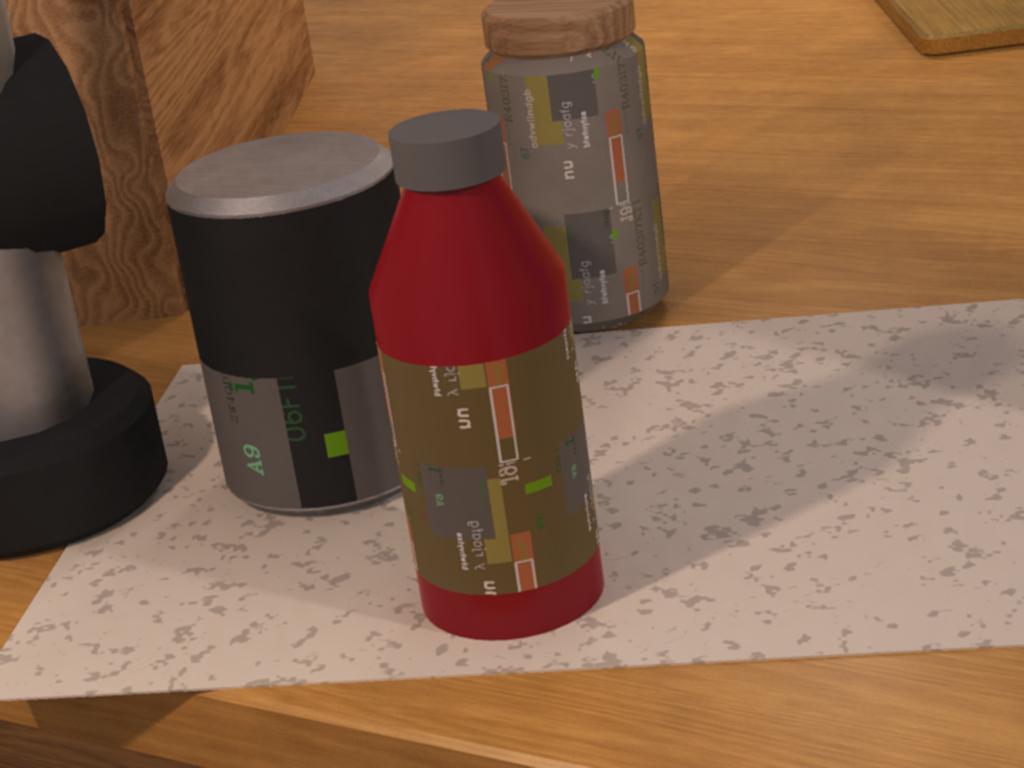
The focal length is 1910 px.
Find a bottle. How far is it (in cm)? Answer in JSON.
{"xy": [482, 390], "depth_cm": 50.8}
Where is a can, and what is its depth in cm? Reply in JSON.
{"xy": [291, 315], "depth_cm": 59.2}
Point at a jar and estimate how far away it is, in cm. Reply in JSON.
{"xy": [581, 147], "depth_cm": 70.1}
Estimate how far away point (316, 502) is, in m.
0.62
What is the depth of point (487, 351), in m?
0.50
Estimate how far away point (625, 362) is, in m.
0.71
